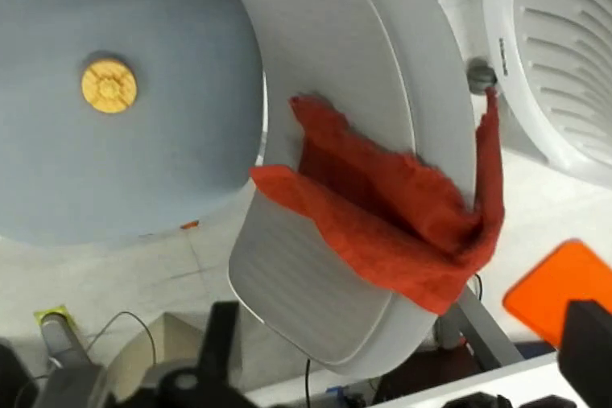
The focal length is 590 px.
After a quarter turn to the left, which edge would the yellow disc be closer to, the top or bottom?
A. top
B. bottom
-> B
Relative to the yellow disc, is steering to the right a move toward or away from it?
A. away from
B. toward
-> A
